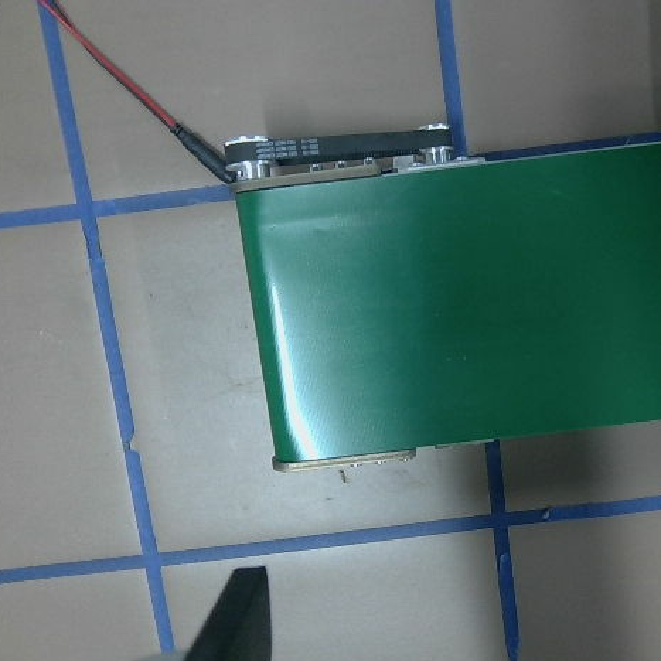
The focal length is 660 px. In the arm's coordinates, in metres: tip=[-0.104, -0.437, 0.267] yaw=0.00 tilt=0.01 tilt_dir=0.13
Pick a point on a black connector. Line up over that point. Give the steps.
Black connector: at (190, 140)
Spot straight below the gripper: (433, 406)
Offset right in the image: about -0.145 m
Offset up in the image: about 0.157 m
Image right, in the arm's axes = (cos(yaw), sin(yaw)) = (cos(0.00), sin(0.00)) = (1.000, 0.000)
Image up, in the arm's axes = (-sin(yaw), cos(yaw)) = (0.000, 1.000)
Move = offset right * image right + offset up * image up = -0.145 * (1.000, 0.000) + 0.157 * (0.000, 1.000) = (-0.145, 0.157) m
Goal = tip + move = (-0.104, -0.437) + (-0.145, 0.157) = (-0.249, -0.280) m
Length of the move = sqrt((-0.145)^2 + 0.157^2) = 0.214 m
Already lined up (within 0.02 m)? 0.214 >= 0.02, so no
